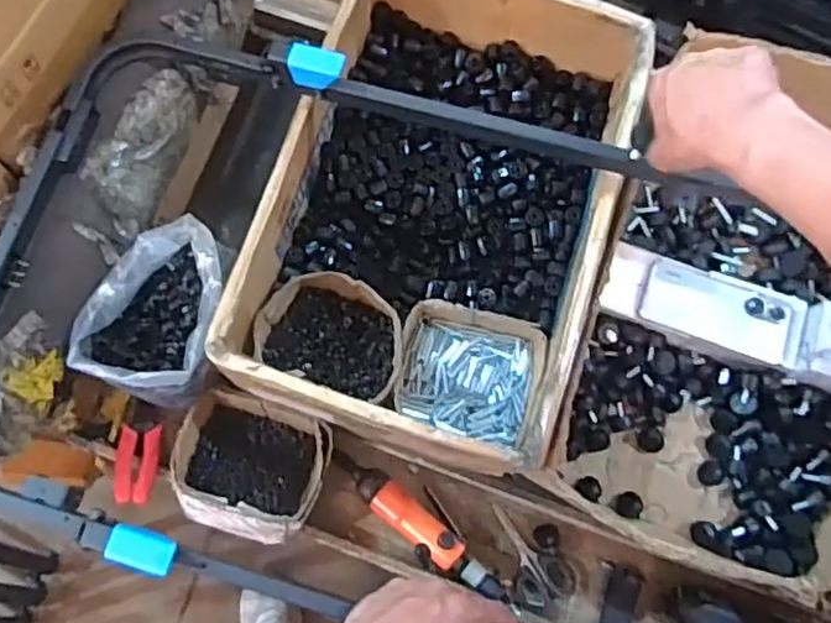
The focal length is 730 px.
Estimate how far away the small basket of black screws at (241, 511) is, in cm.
82.9
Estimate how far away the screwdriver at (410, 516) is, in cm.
85.4
